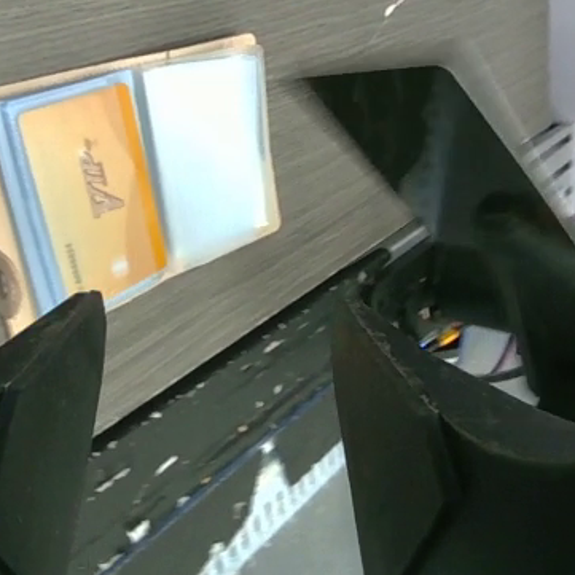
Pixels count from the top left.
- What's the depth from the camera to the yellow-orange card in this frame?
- Maybe 10.8 inches.
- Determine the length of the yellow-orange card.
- It's 3.4 inches long.
